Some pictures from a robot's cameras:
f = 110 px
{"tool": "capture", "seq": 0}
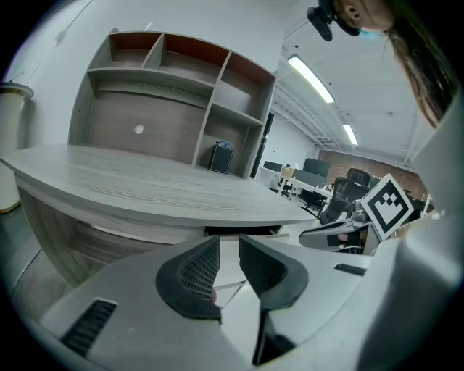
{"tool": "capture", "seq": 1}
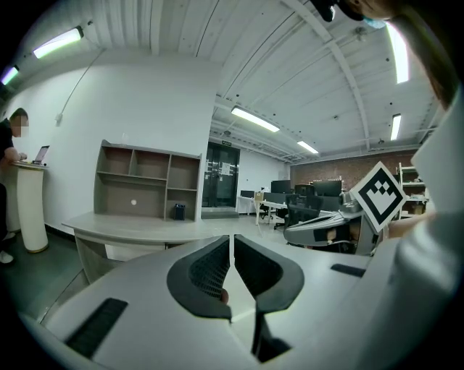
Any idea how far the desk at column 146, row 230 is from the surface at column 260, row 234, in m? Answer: 2.330
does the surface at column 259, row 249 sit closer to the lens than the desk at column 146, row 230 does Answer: Yes.
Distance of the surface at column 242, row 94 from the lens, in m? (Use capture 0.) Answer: 0.480
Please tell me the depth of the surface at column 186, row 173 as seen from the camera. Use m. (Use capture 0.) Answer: 0.316
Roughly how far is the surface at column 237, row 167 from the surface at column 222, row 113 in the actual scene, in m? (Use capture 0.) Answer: 0.290
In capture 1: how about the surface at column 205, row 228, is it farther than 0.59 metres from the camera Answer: Yes.
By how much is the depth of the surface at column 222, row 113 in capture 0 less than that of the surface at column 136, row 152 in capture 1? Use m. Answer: 0.267
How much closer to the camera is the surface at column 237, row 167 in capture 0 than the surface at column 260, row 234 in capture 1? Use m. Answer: 1.713
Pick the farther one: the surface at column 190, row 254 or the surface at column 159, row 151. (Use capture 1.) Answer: surface at column 159, row 151
